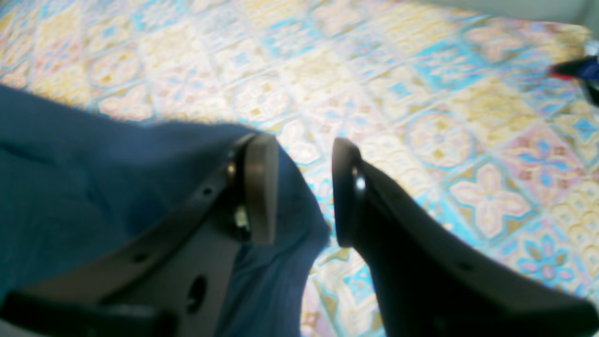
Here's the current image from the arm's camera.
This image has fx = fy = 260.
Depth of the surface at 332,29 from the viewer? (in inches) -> 16.4in
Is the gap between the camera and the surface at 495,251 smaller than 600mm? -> yes
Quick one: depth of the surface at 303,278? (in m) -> 0.268m
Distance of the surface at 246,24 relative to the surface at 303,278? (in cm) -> 40.1cm
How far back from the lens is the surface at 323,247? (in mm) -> 280mm
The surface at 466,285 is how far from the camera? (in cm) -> 4.9cm
